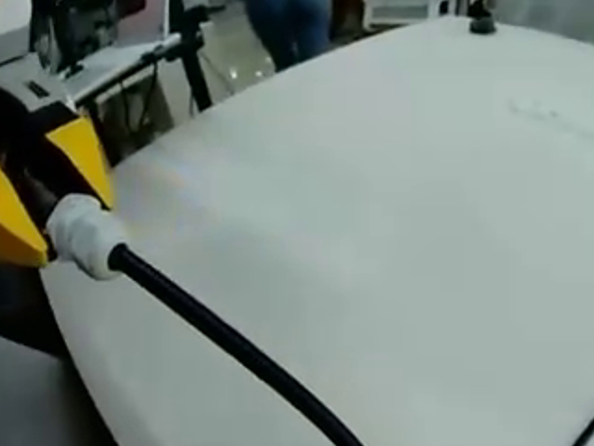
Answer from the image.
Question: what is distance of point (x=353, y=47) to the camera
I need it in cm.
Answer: 82.5 cm

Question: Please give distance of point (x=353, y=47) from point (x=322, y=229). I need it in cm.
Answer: 63.3 cm

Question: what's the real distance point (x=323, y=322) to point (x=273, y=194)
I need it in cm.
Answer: 17.9 cm

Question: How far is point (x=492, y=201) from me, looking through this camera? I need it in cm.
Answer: 33.0 cm

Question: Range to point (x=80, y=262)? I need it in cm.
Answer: 11.0 cm

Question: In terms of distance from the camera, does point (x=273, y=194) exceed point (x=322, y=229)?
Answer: Yes

